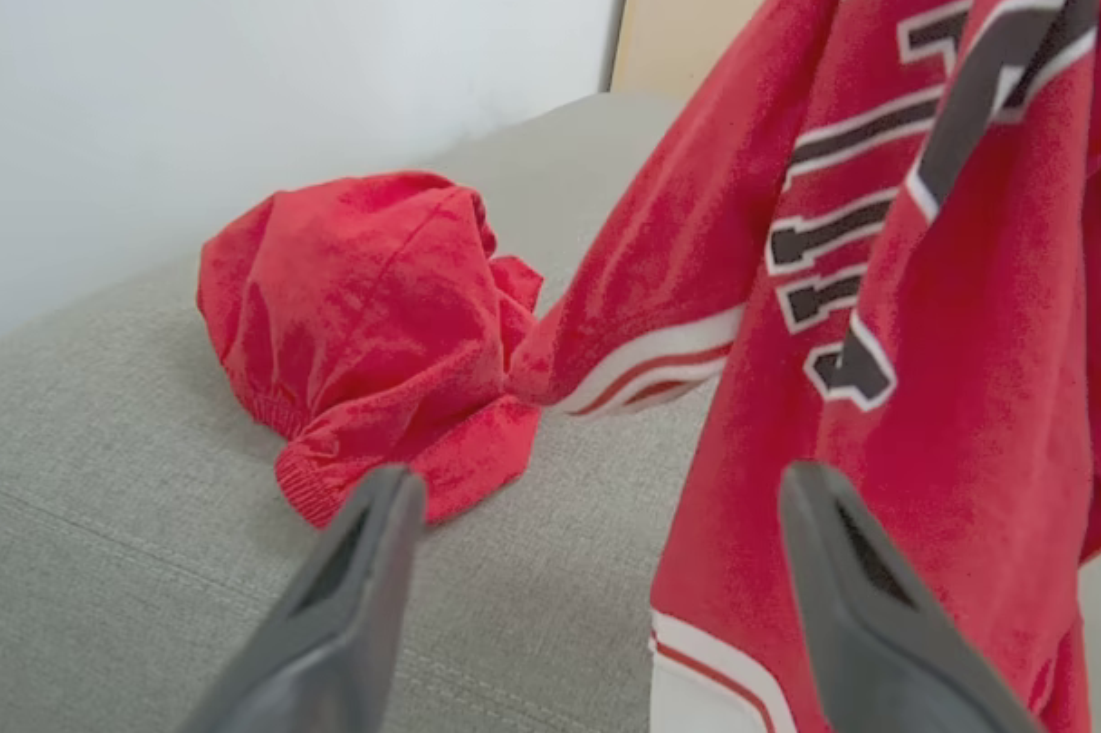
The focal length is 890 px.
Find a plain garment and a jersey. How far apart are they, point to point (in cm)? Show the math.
Plain garment: pixel (370, 328), depth ≈ 35.7 cm
Jersey: pixel (958, 276), depth ≈ 17.4 cm
Offset in the image plane ≈ 15.9 cm
Depth offset = 35.7 − 17.4 = 18.3 cm
Total distance = √(offset in the image plane² + depth offset²) = √(15.9² + 18.3²) = 24.2 cm
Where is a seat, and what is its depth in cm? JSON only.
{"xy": [143, 547], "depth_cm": 36.8}
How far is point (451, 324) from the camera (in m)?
0.356
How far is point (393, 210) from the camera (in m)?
0.364
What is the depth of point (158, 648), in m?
0.357
